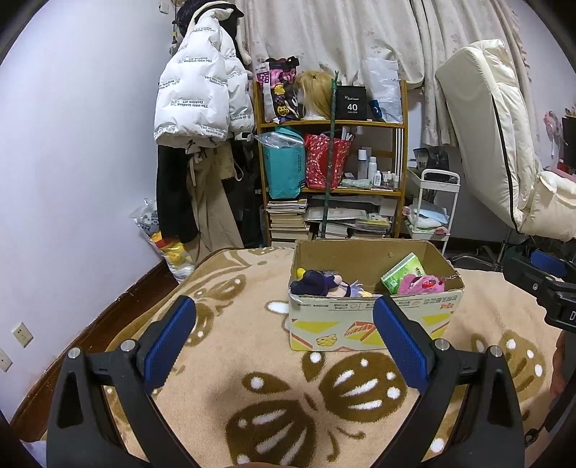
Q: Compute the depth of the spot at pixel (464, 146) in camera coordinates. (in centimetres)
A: 75.0 centimetres.
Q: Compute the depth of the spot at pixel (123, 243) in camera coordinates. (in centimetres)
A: 91.7 centimetres.
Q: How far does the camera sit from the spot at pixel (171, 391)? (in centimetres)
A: 22.3 centimetres.
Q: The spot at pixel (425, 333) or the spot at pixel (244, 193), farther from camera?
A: The spot at pixel (244, 193).
